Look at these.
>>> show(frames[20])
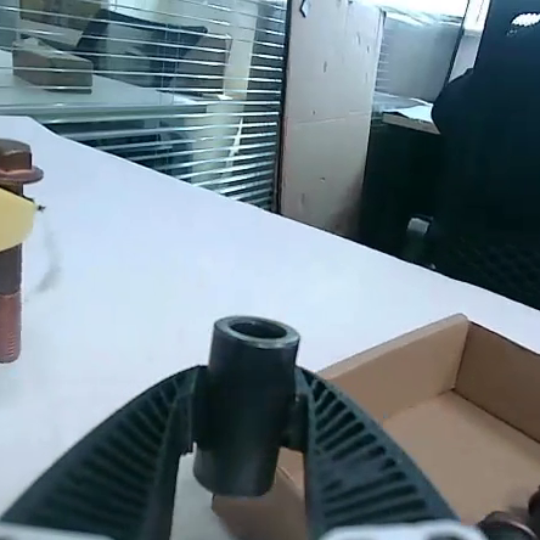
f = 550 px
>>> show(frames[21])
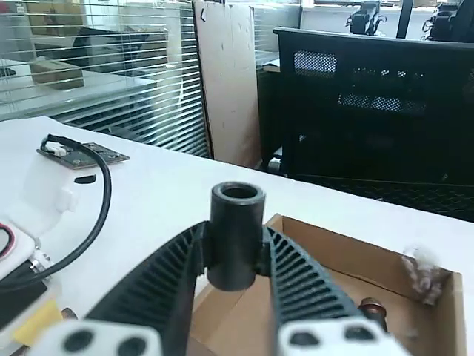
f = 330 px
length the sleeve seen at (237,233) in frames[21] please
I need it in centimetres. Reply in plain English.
I'd guess 4.2 centimeters.

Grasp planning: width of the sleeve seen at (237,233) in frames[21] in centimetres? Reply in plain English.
2.0 centimeters or so.

